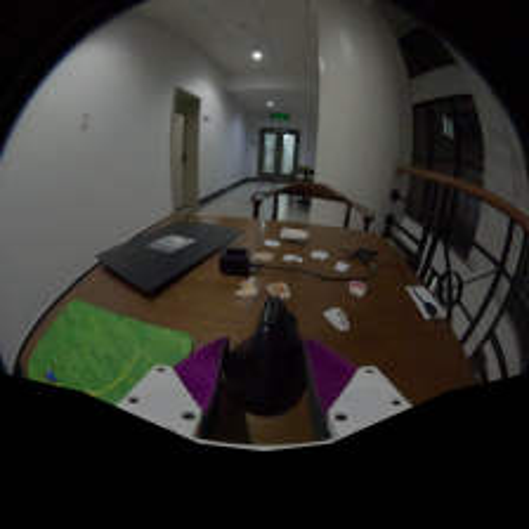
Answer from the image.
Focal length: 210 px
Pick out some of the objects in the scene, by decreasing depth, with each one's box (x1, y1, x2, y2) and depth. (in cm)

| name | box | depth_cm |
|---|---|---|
| wooden chair | [288, 165, 314, 208] | 367.3 |
| wooden chair | [250, 182, 375, 231] | 113.6 |
| paper sticker | [149, 234, 196, 253] | 41.1 |
| black laptop | [97, 220, 243, 295] | 35.0 |
| paper sticker | [350, 281, 366, 298] | 33.6 |
| paper sticker | [267, 283, 290, 300] | 32.2 |
| paper sticker | [236, 279, 257, 298] | 31.8 |
| paper sticker | [324, 307, 350, 331] | 26.9 |

